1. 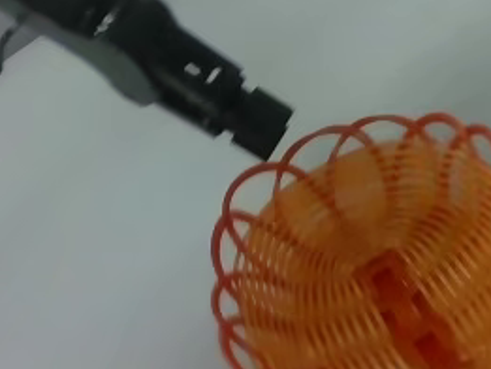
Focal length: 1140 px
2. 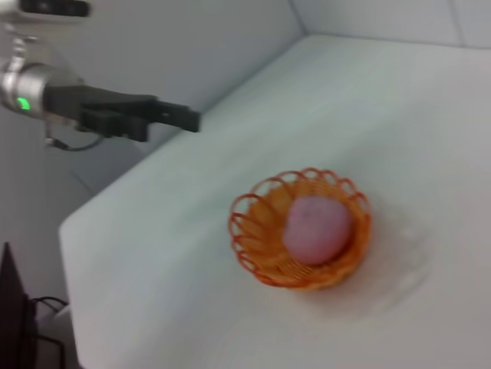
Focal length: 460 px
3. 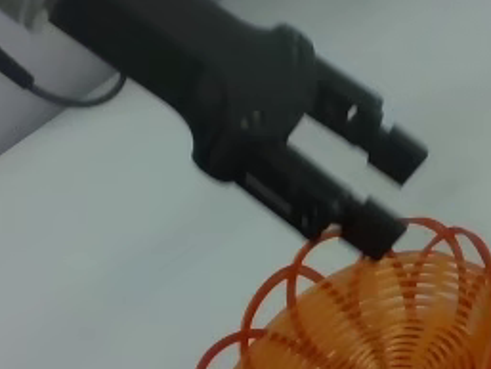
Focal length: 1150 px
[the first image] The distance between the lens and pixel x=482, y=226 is 485 millimeters.
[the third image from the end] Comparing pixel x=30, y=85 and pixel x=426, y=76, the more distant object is pixel x=30, y=85.
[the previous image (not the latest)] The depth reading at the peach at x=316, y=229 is 466 millimeters.
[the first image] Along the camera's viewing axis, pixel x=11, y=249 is 715 millimeters out.
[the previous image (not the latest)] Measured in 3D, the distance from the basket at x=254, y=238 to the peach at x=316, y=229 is 100 millimeters.
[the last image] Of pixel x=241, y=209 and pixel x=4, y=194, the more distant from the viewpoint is pixel x=4, y=194.
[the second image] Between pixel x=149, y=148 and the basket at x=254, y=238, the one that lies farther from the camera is pixel x=149, y=148.
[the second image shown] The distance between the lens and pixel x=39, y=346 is 1016 millimeters.
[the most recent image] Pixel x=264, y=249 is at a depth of 654 millimeters.
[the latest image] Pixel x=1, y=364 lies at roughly 701 millimeters from the camera.
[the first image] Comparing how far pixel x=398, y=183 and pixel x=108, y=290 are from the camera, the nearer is pixel x=398, y=183.
